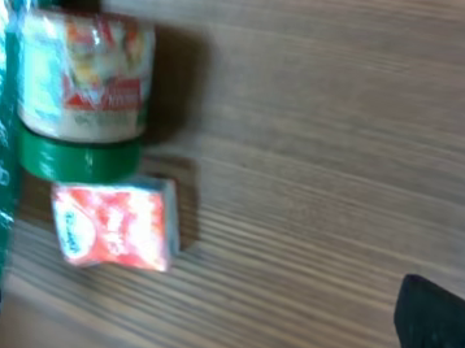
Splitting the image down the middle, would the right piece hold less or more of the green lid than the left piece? Less
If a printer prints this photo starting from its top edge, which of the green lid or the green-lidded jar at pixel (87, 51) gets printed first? The green-lidded jar
